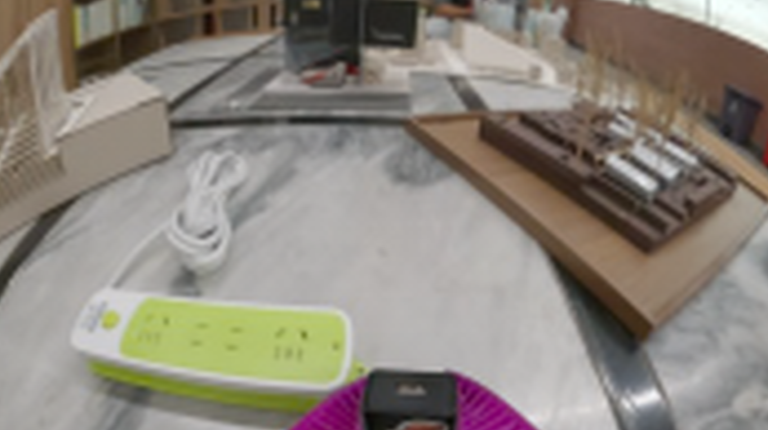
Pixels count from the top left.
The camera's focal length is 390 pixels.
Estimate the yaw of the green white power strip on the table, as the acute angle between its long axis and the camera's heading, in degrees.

88

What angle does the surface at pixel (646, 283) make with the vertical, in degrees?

89

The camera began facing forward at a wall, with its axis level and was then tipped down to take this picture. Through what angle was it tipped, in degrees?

34

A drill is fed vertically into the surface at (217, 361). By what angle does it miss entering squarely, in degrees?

2

